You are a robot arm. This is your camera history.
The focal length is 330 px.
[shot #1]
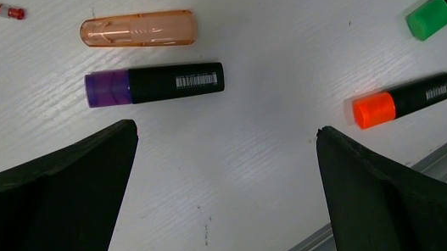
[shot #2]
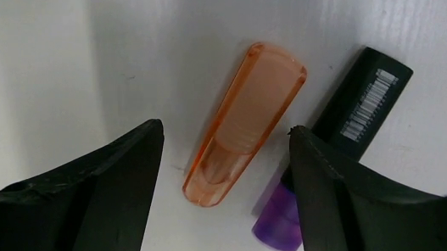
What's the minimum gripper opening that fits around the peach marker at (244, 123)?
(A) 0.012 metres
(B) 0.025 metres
(B)
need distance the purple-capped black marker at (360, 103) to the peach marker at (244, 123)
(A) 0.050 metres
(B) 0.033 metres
(A)
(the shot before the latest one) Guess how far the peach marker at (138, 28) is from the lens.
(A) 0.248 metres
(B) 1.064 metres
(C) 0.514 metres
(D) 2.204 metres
(A)
